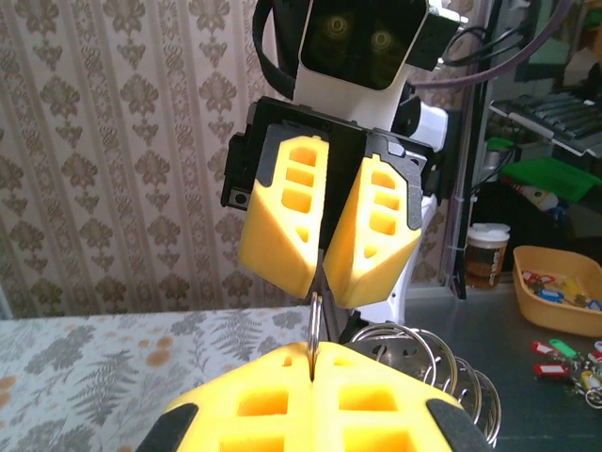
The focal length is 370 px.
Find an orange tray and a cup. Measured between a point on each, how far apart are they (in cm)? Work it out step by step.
Orange tray: at (542, 261), depth ≈ 85.5 cm
Cup: at (487, 237), depth ≈ 77.9 cm
Offset across the image ≈ 17.8 cm
Depth offset = 85.5 − 77.9 = 7.6 cm
Total distance = √(offset across the image² + depth offset²) = √(17.8² + 7.6²) = 19.4 cm
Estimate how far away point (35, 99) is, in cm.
65.2
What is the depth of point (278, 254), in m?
0.122
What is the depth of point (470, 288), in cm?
82.4
